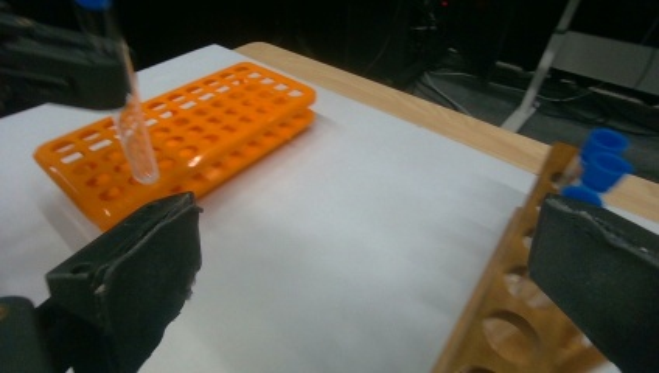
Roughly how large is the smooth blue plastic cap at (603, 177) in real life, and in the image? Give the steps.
Actual span ≈ 2.0 cm
Edge pixels: (597, 191), (615, 155)
Apparent span = √((615 − 597)² + (191 − 155)²) = 40 px
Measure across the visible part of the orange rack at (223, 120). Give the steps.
Actual span ≈ 24.1 cm
Edge pixels: (66, 193), (313, 91)
Apparent span = √((313 − 66)² + (193 − 91)²) = 267 px
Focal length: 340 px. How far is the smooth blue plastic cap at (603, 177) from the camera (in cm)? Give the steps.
Depth = focal length × actual span ÷ apparent span = 340 × 2.0 ÷ 40 = 17.0 cm
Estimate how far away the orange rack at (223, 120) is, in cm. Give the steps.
Depth = focal length × actual span ÷ apparent span = 340 × 24.1 ÷ 267 = 30.7 cm
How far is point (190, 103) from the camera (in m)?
0.354
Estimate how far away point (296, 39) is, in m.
1.551
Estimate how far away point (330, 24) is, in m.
1.504
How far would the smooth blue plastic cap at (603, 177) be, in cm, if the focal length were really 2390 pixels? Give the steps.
Depth = focal length × actual span ÷ apparent span = 2390 × 2.0 ÷ 40 = 119.5 cm
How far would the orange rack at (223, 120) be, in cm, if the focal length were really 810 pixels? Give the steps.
Depth = focal length × actual span ÷ apparent span = 810 × 24.1 ÷ 267 = 73.1 cm
